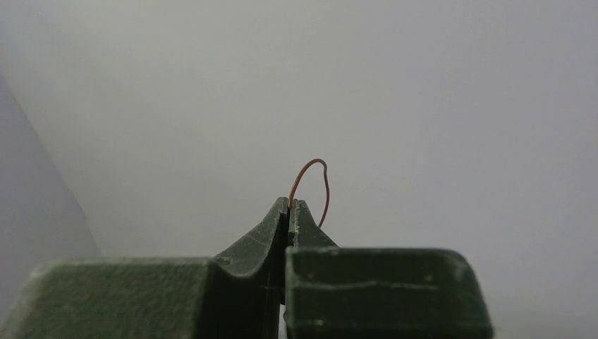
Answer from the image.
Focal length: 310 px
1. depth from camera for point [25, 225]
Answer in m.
0.706 meters
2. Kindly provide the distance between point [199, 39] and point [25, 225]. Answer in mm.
667 millimeters
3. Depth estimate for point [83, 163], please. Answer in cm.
68.3 centimeters
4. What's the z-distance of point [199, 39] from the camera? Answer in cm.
40.4 centimeters
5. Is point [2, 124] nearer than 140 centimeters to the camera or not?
Yes
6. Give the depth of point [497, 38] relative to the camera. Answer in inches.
10.4 inches
